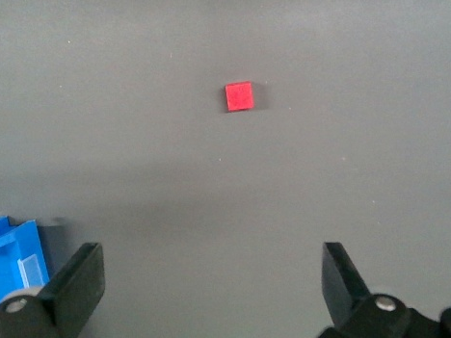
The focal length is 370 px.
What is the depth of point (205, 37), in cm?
55.4
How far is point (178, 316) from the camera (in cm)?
63.7
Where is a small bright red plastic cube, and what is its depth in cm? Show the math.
Location: (239, 93)
Edges: (226, 98), (253, 94)
Size in the image = √((253 - 226)² + (98 - 94)²) = 27 px
Physical size ≈ 3.9 cm
Depth = focal length · physical size / size in the image = 370 · 3.9 / 27 = 53.4 cm
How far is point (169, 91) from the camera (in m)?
0.570
